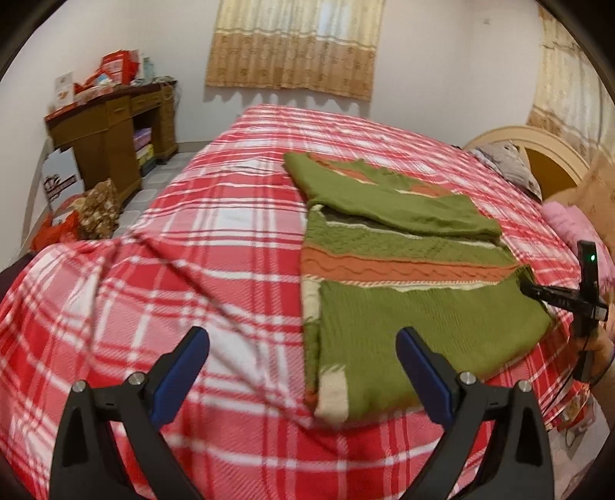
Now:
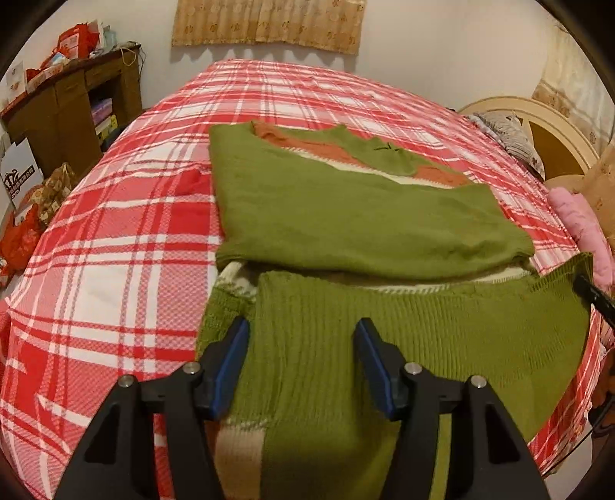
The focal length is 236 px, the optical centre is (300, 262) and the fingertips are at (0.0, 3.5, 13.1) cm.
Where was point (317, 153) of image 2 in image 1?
[347, 174]
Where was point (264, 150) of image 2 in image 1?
[320, 169]
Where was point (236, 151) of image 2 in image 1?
[305, 165]
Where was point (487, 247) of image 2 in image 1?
[458, 223]
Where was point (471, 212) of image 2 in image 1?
[450, 208]
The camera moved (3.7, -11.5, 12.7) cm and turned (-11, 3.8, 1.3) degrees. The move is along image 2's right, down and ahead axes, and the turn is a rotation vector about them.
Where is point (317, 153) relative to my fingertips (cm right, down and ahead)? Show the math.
Same point in image 1: (347, 174)
Lens distortion: small
With the camera's turn undone = (347, 174) rotated by (11, -3.8, -1.3) degrees = (332, 118)
Disparity in y = 118 − 153 = -35 px
Pixels from centre = 118 − 262 = -144 px
Depth = (focal length × move down − pixels from centre × move ahead) / disparity = (236 × (-11.5) − (-144) × 12.7) / (-35) = (-2714 − (-1828.8)) / (-35) = -885.2 / (-35) = 25.3 cm
Right of the camera ≈ 2.0 cm
Down from the camera ≈ -12.6 cm
From the fingertips = (right, down, depth) − fingertips = (2.0, -12.6, 25.3) − (0.0, 3.5, 13.1) = (2.0, -16.1, 12.2) cm
Would the fingertips close on that exact spot? no
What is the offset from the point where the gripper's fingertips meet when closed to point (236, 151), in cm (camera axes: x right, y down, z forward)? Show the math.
Same point in image 1: (305, 165)
Lens distortion: too large to triangulate
Estimated depth ≈ 18.4 cm
Right of the camera ≈ -5.5 cm
Down from the camera ≈ -9.6 cm
From the fingertips = (right, down, depth) − fingertips = (-5.5, -9.6, 18.4) − (0.0, 3.5, 13.1) = (-5.5, -13.1, 5.3) cm
Would the fingertips close on that exact spot? no
